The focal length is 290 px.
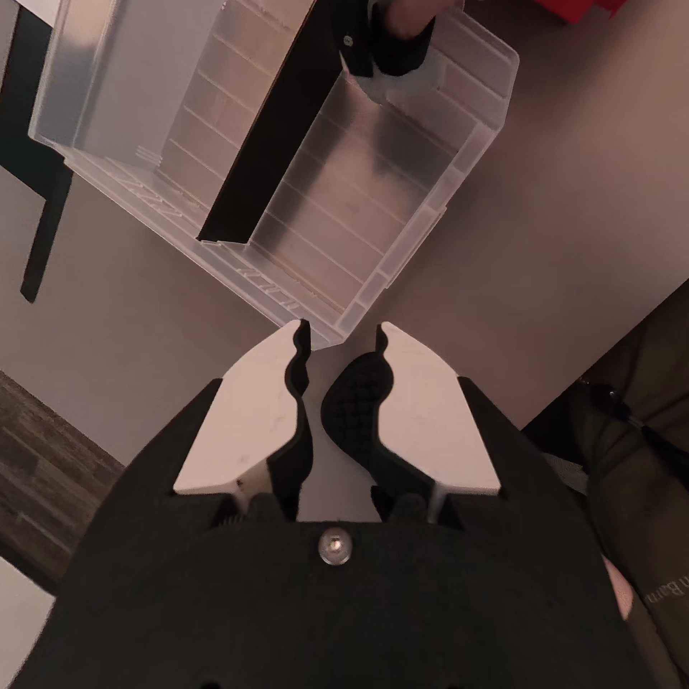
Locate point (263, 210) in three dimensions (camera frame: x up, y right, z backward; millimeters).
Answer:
(139, -84, -300)

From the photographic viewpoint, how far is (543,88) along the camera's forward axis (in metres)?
0.24

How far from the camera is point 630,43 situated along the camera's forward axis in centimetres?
22.3

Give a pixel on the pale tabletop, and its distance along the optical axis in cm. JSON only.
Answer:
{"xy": [559, 209], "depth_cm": 25.5}

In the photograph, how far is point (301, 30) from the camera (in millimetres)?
200

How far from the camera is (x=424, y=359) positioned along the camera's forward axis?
3.98 inches

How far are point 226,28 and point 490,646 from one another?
43.4 cm

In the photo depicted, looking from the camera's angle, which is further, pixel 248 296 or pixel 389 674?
pixel 248 296

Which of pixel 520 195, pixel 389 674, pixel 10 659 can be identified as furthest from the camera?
pixel 10 659

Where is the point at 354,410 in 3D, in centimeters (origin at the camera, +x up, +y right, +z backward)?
(-7.2, 1.0, -31.6)

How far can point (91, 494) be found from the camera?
5.041 feet

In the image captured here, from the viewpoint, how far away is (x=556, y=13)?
0.22 meters

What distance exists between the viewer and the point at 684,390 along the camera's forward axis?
0.897 feet

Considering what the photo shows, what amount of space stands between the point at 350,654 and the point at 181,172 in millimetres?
397

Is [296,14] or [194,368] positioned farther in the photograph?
[194,368]

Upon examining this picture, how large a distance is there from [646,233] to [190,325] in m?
0.46

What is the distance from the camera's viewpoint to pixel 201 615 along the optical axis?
0.04 m

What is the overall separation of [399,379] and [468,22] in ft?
0.70
